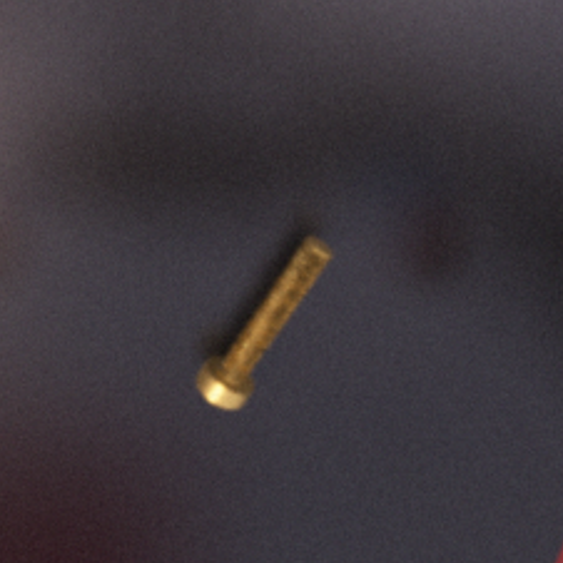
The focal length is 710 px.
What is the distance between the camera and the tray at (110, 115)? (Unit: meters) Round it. around 0.10 meters
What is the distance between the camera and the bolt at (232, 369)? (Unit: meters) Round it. around 0.12 meters
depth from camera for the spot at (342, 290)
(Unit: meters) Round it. around 0.12 meters
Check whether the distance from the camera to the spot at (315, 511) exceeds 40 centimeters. nope
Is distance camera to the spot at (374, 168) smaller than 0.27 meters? yep
